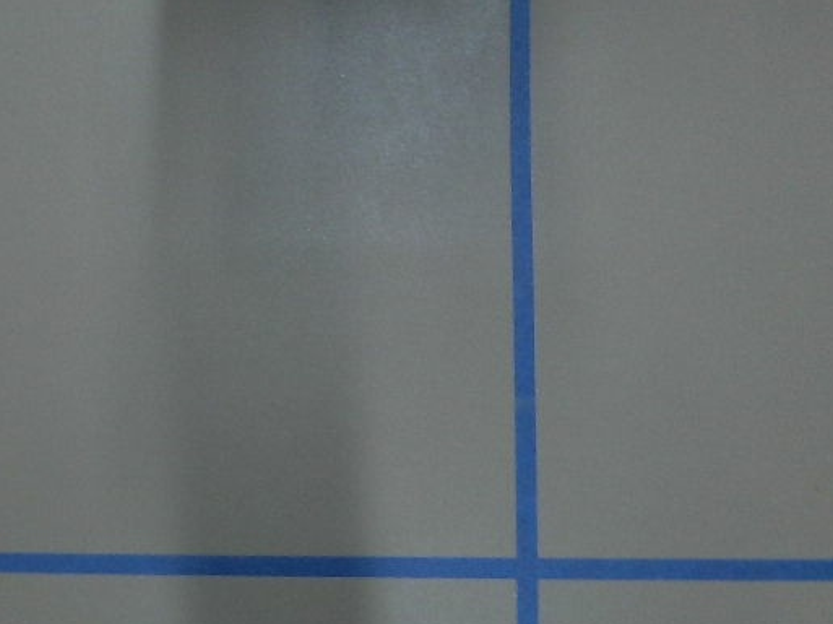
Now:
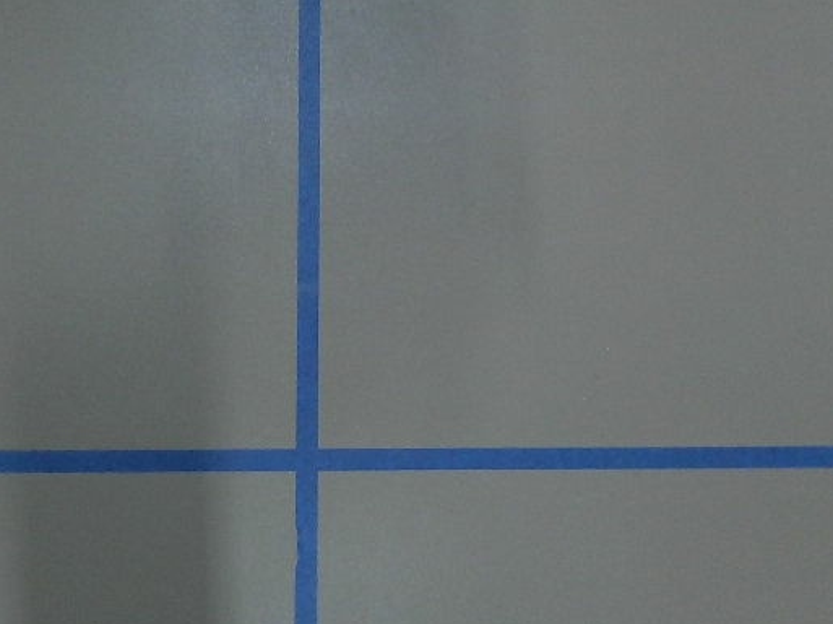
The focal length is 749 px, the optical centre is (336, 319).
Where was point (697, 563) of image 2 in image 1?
out of view
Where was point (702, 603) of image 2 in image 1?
out of view
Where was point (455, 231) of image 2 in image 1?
[668, 348]
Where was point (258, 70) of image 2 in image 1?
[473, 198]
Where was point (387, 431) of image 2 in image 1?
[605, 542]
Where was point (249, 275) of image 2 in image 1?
[468, 390]
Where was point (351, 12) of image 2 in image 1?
[560, 141]
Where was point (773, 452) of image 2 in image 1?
out of view
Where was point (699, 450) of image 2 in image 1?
out of view
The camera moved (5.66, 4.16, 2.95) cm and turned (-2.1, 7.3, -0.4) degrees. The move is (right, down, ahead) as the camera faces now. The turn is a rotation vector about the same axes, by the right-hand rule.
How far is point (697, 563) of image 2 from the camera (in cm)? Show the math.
Same point in image 1: out of view, so can't triangulate
Estimated depth ≈ 33.7 cm
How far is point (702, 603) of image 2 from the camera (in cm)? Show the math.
Same point in image 1: out of view, so can't triangulate
Estimated depth ≈ 33.7 cm
